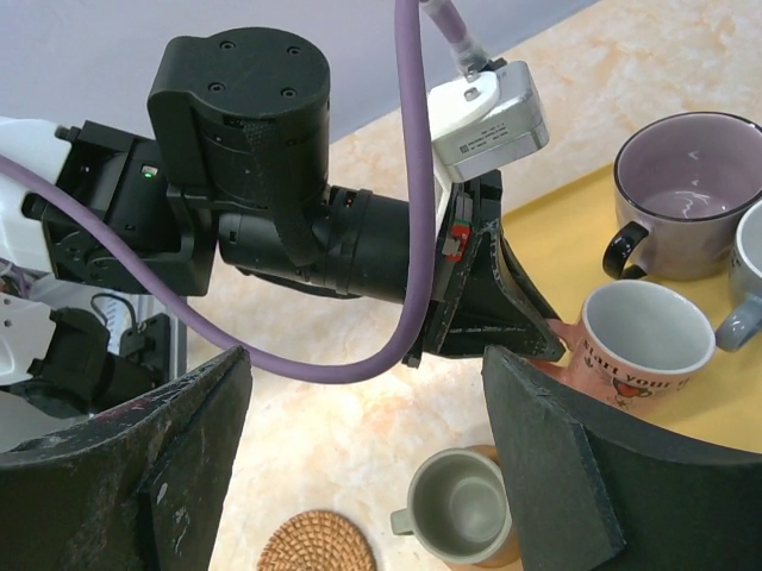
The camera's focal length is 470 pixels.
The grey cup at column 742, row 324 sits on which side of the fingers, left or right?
right
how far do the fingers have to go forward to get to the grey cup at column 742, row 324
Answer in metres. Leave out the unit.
0.070
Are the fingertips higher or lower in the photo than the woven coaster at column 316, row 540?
Higher
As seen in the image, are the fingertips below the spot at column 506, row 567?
No
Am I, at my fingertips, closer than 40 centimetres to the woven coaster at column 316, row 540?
Yes
